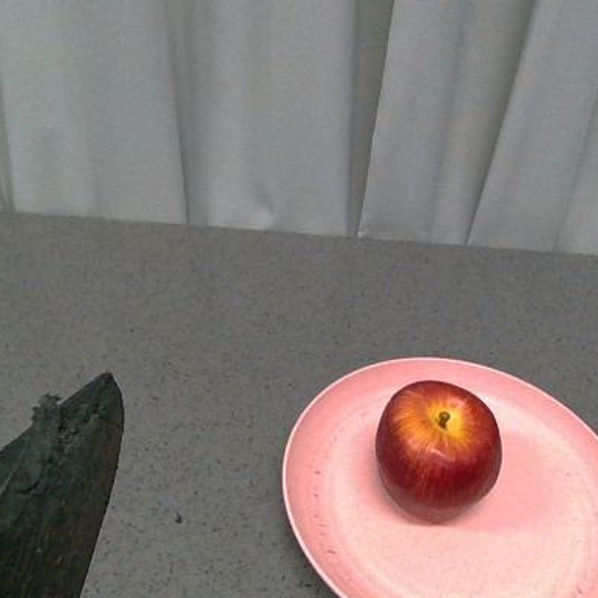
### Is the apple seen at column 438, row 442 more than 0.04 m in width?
Yep

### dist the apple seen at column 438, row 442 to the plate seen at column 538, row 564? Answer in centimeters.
The distance is about 10.1 cm.

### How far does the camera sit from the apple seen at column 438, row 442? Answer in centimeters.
Its depth is about 36.4 cm.

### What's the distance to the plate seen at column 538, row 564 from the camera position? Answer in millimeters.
It's about 373 mm away.

